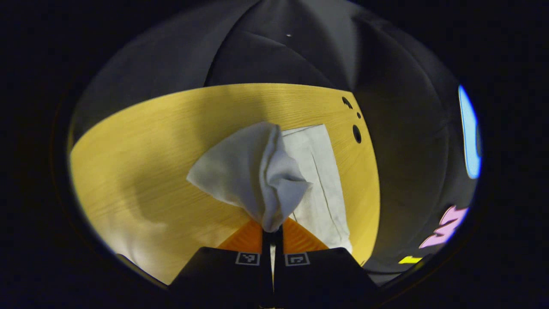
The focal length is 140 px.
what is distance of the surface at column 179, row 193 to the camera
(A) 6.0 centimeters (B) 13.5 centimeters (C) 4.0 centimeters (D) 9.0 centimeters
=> D
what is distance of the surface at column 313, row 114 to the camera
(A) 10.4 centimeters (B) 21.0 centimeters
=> B
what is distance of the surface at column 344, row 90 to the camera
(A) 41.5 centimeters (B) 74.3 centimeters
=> A
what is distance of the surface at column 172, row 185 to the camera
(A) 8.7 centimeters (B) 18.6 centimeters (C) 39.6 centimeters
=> A
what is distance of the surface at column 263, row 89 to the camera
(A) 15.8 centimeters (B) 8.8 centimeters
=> A
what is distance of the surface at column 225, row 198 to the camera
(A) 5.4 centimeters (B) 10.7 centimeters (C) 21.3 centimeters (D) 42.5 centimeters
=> B
